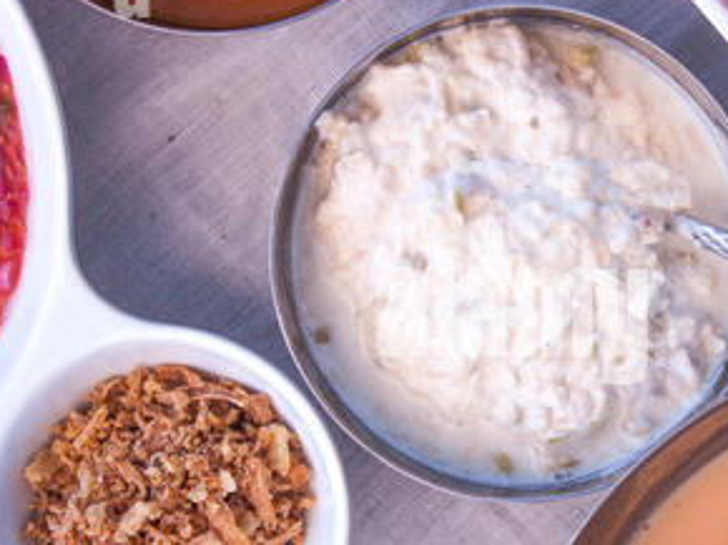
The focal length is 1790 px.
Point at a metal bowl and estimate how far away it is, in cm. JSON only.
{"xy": [299, 197], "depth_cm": 49.7}
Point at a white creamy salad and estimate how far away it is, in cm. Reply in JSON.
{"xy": [515, 254], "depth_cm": 47.7}
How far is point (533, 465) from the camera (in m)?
0.499
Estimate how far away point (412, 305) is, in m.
0.486
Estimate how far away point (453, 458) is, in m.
0.500
